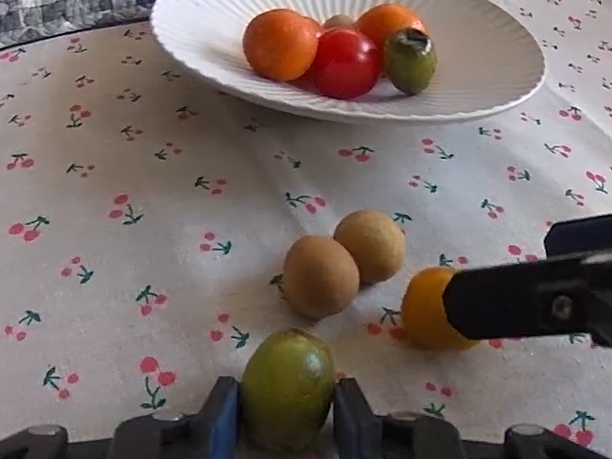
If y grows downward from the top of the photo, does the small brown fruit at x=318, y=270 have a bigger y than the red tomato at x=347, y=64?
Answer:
Yes.
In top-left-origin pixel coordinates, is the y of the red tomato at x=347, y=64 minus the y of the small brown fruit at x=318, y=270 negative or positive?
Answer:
Negative.
